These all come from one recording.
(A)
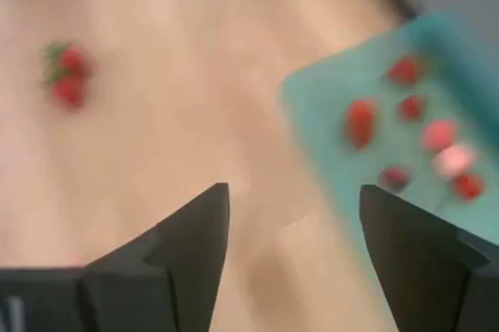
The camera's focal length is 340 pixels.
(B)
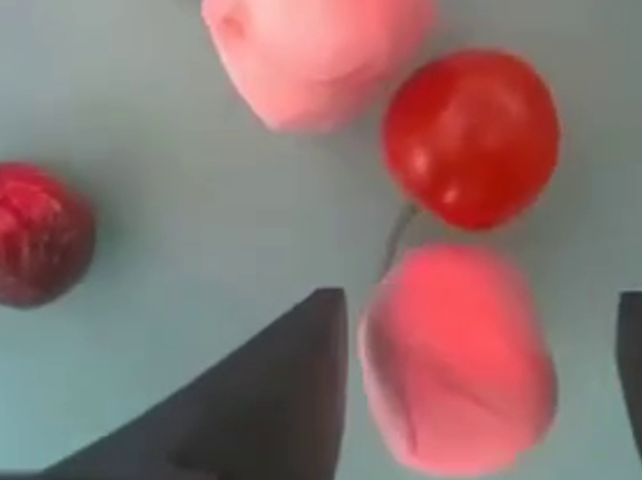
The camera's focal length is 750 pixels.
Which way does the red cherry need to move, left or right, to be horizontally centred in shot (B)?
left
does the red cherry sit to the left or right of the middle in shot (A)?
right
